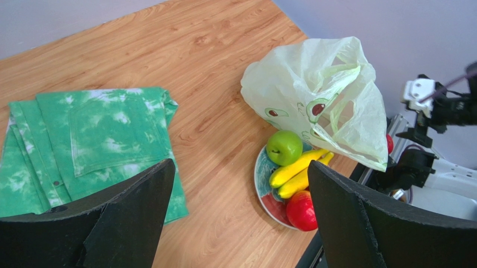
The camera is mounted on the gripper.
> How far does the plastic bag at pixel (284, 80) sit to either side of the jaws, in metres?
Right by 0.071 m
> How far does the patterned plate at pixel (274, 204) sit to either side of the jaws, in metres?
Right by 0.070 m
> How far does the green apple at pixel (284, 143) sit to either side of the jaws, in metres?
Right by 0.088 m
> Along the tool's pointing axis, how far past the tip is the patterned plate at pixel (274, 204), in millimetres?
146 mm
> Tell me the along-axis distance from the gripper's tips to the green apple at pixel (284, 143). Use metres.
0.237 m
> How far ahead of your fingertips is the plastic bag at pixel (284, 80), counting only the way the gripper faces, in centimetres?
25.7 cm
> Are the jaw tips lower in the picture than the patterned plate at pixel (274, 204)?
No
